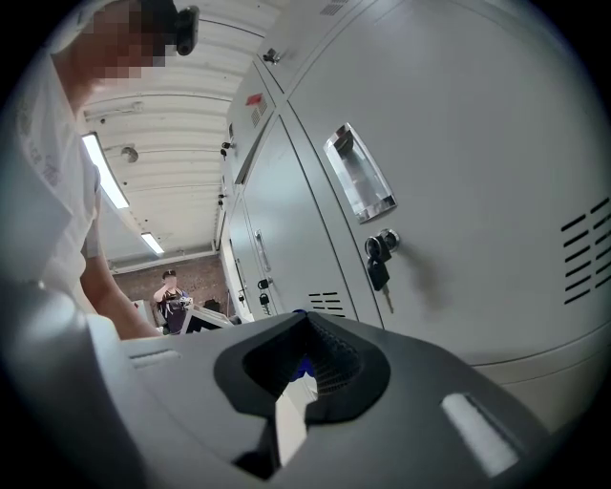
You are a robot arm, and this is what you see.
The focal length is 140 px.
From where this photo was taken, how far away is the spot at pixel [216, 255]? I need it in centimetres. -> It's about 419.7 centimetres away.
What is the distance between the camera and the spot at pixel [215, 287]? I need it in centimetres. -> It's roughly 382.0 centimetres from the lens.
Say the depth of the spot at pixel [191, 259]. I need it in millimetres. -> Roughly 3723 millimetres.
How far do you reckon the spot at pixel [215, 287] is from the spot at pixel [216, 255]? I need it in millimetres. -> Around 1013 millimetres.
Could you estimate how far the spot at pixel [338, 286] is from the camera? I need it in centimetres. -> Its depth is about 17.7 centimetres.
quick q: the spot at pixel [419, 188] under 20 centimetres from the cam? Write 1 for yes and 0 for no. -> 1
